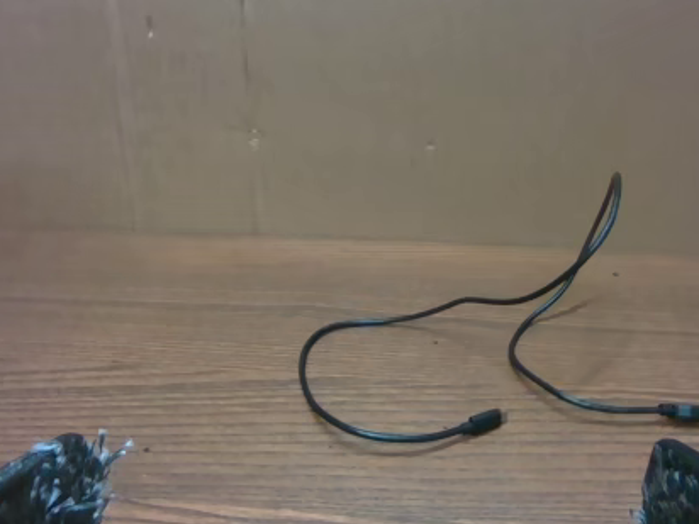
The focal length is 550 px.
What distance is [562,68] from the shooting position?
0.54 metres

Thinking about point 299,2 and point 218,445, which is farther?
point 299,2

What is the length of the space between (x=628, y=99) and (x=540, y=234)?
16.6cm

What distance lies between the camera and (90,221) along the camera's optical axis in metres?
0.67

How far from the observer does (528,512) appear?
11.69 inches

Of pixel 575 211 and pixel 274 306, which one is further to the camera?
pixel 575 211

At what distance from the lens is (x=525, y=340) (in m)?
0.45

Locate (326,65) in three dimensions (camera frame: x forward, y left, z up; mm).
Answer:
(567, 23, 202)

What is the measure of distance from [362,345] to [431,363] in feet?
0.19

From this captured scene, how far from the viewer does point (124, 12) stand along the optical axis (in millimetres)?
569

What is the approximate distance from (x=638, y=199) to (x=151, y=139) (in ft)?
1.77

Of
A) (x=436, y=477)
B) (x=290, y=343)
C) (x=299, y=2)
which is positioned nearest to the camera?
(x=436, y=477)

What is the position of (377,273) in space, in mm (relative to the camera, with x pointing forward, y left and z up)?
(559, -29, -12)

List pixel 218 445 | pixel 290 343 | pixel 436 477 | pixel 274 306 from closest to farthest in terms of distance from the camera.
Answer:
1. pixel 436 477
2. pixel 218 445
3. pixel 290 343
4. pixel 274 306

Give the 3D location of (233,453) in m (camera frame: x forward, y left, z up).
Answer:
(0.344, 0.071, -0.119)

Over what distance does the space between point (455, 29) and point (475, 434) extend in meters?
0.39

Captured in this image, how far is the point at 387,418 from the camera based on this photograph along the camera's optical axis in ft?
1.21

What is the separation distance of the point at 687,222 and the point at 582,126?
16.6 centimetres

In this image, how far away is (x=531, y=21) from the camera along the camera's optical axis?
1.717ft

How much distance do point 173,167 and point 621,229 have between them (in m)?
0.51

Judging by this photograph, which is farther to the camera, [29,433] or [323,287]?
[323,287]

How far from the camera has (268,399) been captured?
0.39m

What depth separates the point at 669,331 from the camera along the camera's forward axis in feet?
1.50
